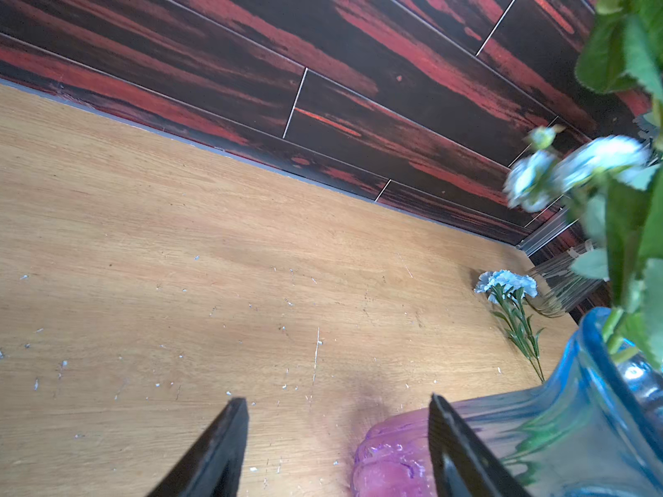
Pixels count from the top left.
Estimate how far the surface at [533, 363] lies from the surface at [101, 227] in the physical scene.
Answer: 63.2 centimetres
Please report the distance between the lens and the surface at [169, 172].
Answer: 37.4 centimetres
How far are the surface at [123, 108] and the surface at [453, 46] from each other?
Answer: 47.3 centimetres
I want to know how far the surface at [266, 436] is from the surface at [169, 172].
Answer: 32.4 centimetres
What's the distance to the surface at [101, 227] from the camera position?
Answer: 28.4 centimetres
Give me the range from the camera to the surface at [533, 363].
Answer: 46.4 centimetres
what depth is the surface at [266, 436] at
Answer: 23.3 centimetres
